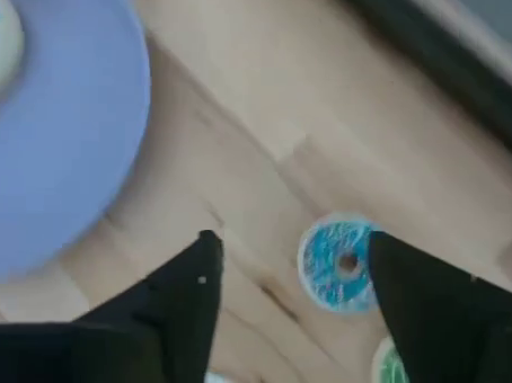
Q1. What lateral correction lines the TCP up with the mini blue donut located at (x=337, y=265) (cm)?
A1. right 2.8 cm

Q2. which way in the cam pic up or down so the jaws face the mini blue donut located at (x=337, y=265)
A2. down

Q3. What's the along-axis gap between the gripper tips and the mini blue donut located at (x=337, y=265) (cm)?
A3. 5.5 cm

